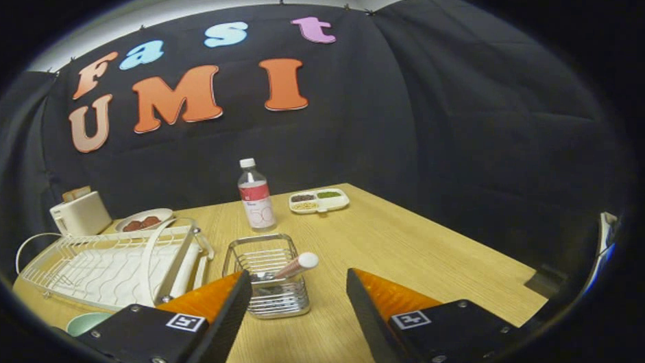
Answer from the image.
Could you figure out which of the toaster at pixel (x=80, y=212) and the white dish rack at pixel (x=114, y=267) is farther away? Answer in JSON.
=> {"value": "toaster"}
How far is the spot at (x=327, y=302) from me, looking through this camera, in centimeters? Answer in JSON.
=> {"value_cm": 25.9}
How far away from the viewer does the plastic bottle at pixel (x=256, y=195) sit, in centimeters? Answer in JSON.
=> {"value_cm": 50.6}
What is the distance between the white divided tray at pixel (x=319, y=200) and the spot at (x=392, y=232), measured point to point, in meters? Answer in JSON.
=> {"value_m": 0.212}
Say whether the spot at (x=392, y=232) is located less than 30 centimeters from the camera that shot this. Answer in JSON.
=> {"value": false}
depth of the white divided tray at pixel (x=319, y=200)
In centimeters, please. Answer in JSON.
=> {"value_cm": 59.6}
